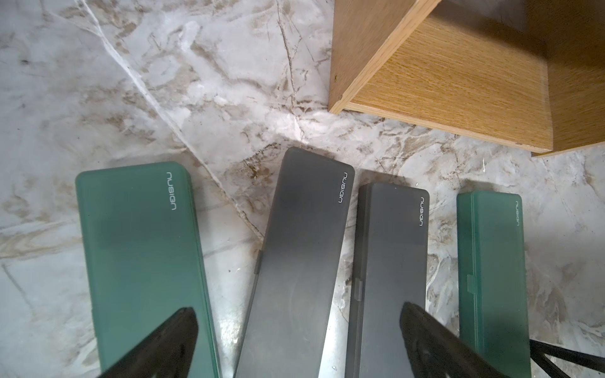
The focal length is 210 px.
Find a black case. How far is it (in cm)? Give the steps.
Pixel: (391, 231)
Edge pixels: (352, 279), (425, 285)
Apparent size = √((425 - 352)² + (285 - 279)²) = 73 px
Real size ≈ 7.2 cm
Distance from the camera = focal length × real size / apparent size = 210 × 7.2 / 73 = 20.7 cm
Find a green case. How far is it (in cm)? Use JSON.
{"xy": [135, 202], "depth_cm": 15.4}
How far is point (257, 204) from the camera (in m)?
0.201
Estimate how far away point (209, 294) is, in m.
0.185
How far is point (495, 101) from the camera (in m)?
0.261
